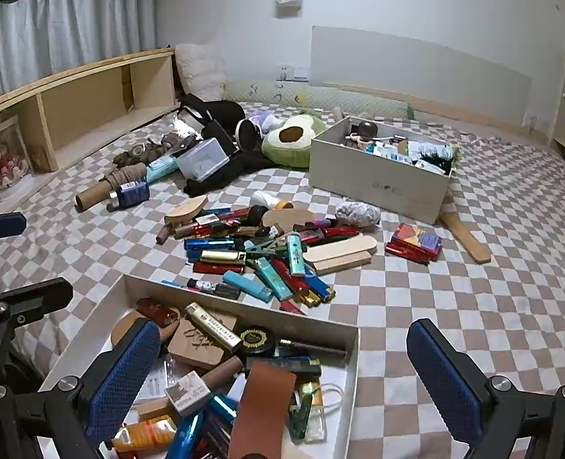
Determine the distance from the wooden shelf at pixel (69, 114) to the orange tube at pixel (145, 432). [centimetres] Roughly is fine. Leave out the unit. 115
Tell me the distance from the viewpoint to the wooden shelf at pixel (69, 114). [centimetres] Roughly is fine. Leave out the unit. 85
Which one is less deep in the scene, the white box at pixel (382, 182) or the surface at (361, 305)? surface at (361, 305)
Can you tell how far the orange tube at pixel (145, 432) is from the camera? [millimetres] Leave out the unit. 207
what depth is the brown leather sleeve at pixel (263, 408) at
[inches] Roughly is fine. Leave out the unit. 9
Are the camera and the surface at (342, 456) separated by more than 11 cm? Yes.
